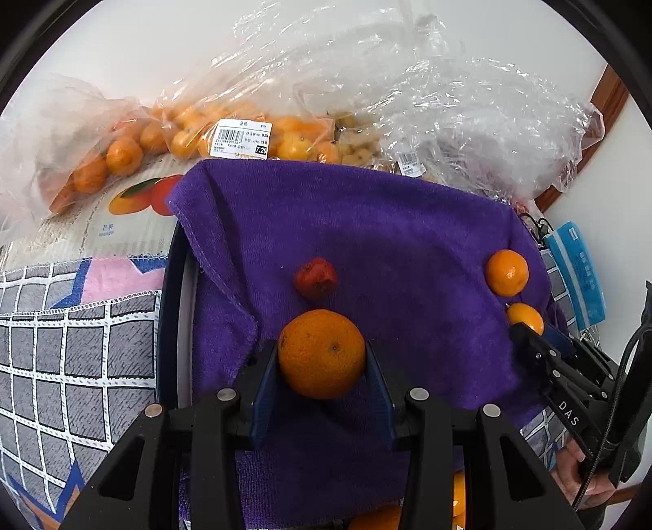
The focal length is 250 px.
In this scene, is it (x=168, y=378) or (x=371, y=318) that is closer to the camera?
(x=168, y=378)

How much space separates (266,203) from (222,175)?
36 millimetres

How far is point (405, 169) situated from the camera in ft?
0.675

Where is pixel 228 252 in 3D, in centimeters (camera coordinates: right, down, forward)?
(-5.5, -1.8, 14.1)

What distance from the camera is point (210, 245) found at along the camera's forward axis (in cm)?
13.0

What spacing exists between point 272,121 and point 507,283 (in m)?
0.242

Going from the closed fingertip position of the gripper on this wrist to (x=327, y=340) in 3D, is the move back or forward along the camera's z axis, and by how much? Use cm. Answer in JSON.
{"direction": "back", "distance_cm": 2.7}

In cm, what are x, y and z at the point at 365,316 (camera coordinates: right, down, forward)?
(2.6, 2.1, 15.3)

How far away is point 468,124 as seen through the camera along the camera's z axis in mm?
169

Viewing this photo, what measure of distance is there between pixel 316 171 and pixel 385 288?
0.312 feet

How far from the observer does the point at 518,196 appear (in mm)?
238

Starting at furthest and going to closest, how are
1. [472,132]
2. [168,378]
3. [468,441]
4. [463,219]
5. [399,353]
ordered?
[463,219], [472,132], [399,353], [168,378], [468,441]

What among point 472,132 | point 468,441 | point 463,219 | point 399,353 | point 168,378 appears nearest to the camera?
point 468,441

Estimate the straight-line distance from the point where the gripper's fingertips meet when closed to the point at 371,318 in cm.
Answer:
4.0

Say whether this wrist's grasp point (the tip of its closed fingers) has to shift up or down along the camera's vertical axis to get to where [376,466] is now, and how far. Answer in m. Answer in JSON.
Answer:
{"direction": "down", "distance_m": 0.063}

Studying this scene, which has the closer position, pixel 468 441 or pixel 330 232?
pixel 468 441

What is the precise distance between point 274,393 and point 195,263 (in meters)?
0.084

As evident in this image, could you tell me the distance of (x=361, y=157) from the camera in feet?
0.667

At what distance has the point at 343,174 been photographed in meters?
0.172

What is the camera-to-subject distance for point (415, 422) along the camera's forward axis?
6.7cm

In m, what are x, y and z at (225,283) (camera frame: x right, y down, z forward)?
(-0.052, 0.000, 0.129)

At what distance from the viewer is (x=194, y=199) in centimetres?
12.9

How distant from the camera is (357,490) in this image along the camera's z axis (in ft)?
0.306

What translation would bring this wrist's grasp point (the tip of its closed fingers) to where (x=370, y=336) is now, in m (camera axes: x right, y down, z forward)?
(0.029, -0.003, 0.016)

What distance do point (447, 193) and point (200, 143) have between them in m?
0.227

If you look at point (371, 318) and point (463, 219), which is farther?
point (463, 219)

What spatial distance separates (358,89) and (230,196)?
0.521ft
